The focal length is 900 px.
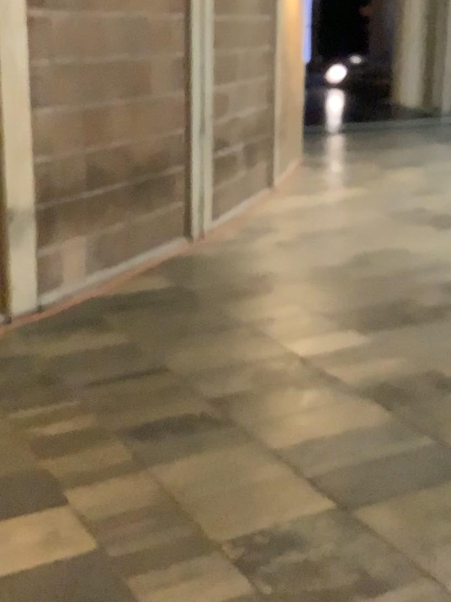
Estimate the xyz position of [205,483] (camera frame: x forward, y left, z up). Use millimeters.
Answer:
(3099, 69, -610)

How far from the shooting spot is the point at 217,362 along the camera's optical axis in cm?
415

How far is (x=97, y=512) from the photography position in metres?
2.92

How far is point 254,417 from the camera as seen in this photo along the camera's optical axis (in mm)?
3604

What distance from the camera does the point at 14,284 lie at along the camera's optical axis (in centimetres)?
464

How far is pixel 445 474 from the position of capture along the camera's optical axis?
10.3 ft

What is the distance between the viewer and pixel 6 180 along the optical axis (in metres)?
4.46

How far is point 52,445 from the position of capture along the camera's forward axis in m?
3.34

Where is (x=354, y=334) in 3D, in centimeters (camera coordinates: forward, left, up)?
(451, -64, -16)

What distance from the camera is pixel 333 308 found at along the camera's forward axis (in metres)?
4.87

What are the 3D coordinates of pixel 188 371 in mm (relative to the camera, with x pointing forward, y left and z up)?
(4047, 165, -310)

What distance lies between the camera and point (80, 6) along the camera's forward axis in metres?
4.70
